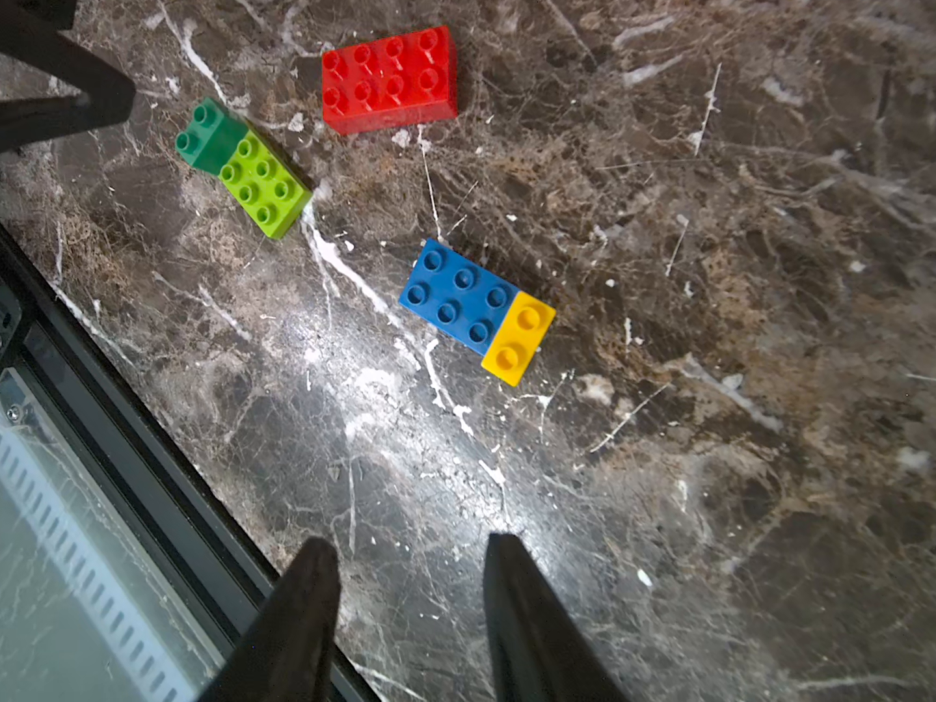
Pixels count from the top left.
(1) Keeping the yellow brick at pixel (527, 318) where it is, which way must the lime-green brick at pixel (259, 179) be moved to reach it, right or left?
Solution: Right.
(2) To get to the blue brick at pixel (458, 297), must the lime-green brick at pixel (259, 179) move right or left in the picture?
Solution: Right.
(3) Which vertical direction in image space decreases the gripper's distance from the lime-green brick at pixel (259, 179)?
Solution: Up.
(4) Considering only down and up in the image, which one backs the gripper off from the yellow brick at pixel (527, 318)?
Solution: Down.
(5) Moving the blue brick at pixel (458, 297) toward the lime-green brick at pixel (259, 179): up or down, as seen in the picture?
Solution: Up.
